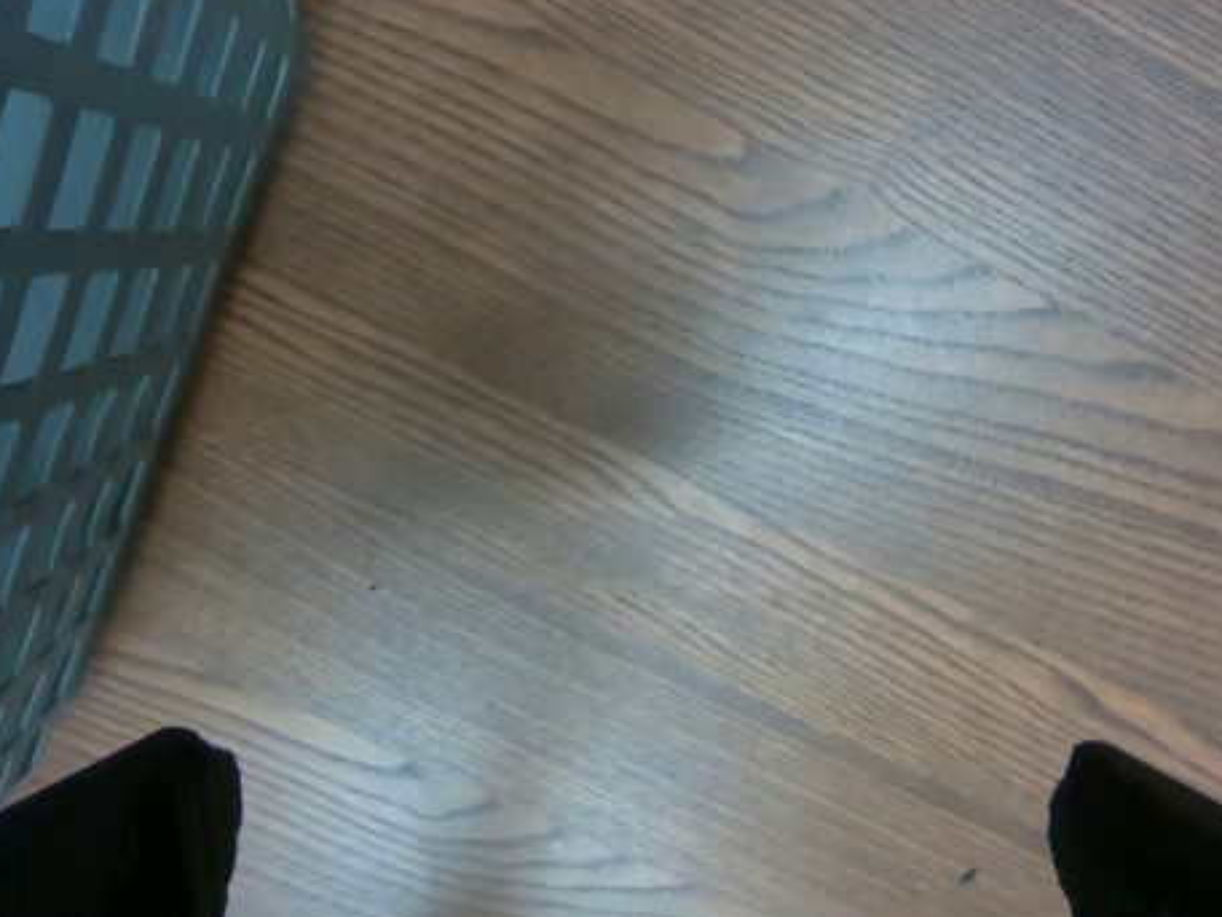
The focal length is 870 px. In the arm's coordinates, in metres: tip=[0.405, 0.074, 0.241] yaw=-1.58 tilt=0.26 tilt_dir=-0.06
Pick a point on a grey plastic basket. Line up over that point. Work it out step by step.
Grey plastic basket: at (28, 127)
Spot straight below the gripper: (628, 434)
Gap right in the image ≈ -0.113 m
Gap up in the image ≈ 0.082 m
Image right, in the arm's axes = (cos(yaw), sin(yaw)) = (cos(-1.58), sin(-1.58)) = (-0.009, -1.000)
Image up, in the arm's axes = (-sin(yaw), cos(yaw)) = (1.000, -0.009)
Move = gap right * image right + gap up * image up = -0.113 * (-0.009, -1.000) + 0.082 * (1.000, -0.009) = (0.083, 0.112) m
Goal = tip + move = (0.405, 0.074) + (0.083, 0.112) = (0.488, 0.186) m
Distance to move = sqrt(0.083^2 + 0.112^2) = 0.139 m
Lined up before moving (within 0.02 m)? 0.139 >= 0.02, so no
